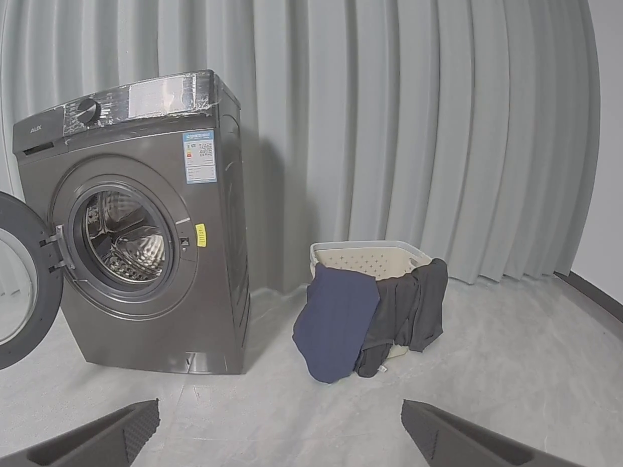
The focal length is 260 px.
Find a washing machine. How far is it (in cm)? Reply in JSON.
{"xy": [127, 230], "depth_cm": 90.4}
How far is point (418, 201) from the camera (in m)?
1.07
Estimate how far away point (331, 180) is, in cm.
105.0
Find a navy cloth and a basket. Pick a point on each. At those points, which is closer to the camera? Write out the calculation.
Navy cloth: pixel (331, 324), depth ≈ 69.5 cm
Basket: pixel (381, 260), depth ≈ 94.1 cm
Depths: 69.5 < 94.1
Answer: navy cloth
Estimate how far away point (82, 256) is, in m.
0.65
